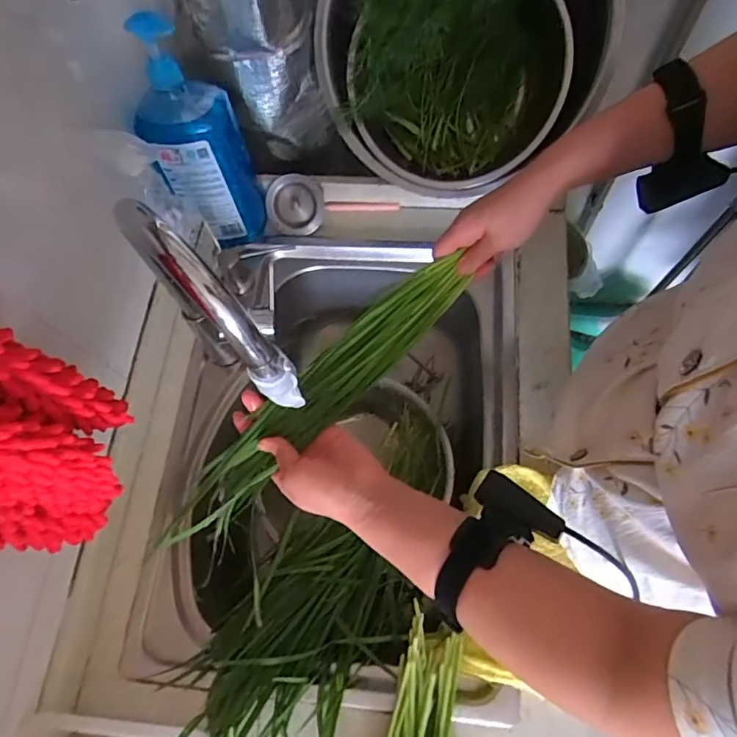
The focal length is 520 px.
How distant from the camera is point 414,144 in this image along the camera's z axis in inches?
29.12

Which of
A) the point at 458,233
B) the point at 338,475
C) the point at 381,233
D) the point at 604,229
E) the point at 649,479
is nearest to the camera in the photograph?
the point at 649,479

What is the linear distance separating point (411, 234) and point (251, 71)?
0.29 metres

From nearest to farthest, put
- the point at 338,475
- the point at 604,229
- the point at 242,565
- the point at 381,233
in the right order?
the point at 338,475, the point at 242,565, the point at 381,233, the point at 604,229

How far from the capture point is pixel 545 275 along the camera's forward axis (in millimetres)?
690

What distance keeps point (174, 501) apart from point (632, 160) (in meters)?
0.61

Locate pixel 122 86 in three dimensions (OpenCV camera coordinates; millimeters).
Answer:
(-309, -353, 653)

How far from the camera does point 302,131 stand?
74.2 cm

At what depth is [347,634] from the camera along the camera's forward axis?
583mm

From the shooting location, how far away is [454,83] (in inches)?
27.33

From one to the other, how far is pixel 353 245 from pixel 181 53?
338mm

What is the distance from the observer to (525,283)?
2.281 ft

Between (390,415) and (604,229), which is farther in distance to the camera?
(604,229)

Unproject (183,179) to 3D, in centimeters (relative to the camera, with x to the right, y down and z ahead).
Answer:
(-22.8, -23.3, 64.1)

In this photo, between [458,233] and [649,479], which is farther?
[458,233]

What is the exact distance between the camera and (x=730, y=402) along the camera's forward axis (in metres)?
0.26

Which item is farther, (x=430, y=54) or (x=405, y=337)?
(x=430, y=54)

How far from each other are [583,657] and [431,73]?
2.205 ft

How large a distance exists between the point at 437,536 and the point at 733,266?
0.26 meters

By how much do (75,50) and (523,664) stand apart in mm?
749

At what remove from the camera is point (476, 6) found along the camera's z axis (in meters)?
0.62

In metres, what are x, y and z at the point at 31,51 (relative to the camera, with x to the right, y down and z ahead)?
(-0.372, -0.351, 0.574)

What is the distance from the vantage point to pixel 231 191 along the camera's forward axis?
2.209 ft
